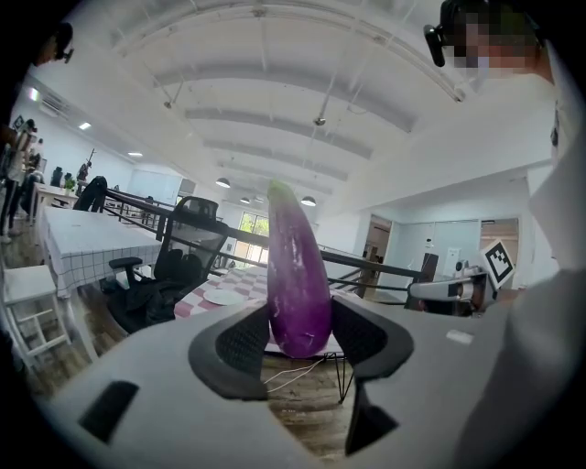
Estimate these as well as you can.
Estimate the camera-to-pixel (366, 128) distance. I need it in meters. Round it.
approx. 2.4 metres
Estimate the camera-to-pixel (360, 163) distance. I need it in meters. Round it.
approx. 3.6 metres
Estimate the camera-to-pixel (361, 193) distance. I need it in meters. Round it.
approx. 3.7 metres
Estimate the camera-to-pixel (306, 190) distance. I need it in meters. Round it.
approx. 5.7 metres
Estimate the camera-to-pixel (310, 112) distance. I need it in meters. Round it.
approx. 2.5 metres
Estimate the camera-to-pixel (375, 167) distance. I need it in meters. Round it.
approx. 3.2 metres
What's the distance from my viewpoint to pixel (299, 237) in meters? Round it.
approx. 0.1 metres
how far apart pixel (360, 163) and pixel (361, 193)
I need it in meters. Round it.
approx. 0.9 metres
